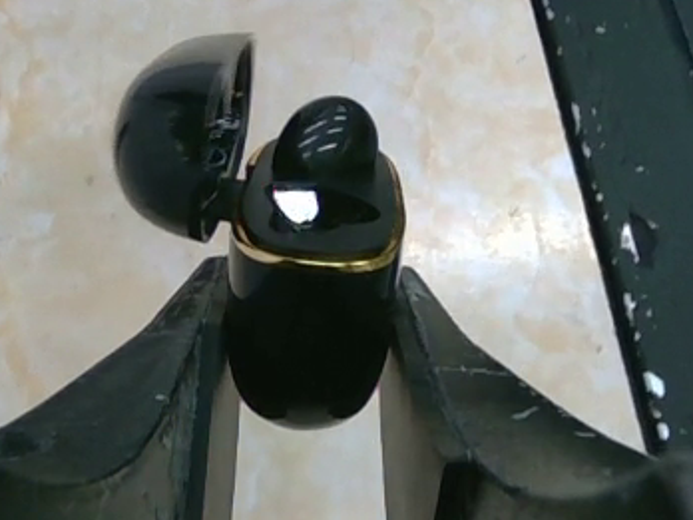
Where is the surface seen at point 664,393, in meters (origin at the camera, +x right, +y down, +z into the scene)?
(0.127, 0.053, 0.358)

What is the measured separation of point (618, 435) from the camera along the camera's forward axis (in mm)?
354

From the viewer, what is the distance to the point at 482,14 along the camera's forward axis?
1.394 ft

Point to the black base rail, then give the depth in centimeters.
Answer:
(684, 98), 40.5 centimeters

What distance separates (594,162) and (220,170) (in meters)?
0.317

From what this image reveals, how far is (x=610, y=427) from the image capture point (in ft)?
1.167

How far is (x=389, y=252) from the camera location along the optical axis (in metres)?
0.105

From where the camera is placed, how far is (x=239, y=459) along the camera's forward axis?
1.149ft

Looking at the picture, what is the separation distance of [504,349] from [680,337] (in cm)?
7.2

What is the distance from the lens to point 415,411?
0.090m

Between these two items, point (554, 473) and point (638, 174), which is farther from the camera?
point (638, 174)

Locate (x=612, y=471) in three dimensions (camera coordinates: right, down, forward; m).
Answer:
(0.021, 0.016, 0.070)

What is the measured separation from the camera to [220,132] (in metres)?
0.110

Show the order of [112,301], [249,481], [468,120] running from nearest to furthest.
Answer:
1. [249,481]
2. [112,301]
3. [468,120]

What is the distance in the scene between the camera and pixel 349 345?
0.108m

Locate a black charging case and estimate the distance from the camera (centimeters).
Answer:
(305, 333), 10.6 centimeters

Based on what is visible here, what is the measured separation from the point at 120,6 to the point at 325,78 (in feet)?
0.376

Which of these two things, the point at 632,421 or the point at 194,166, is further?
the point at 632,421

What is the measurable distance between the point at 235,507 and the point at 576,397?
143 millimetres
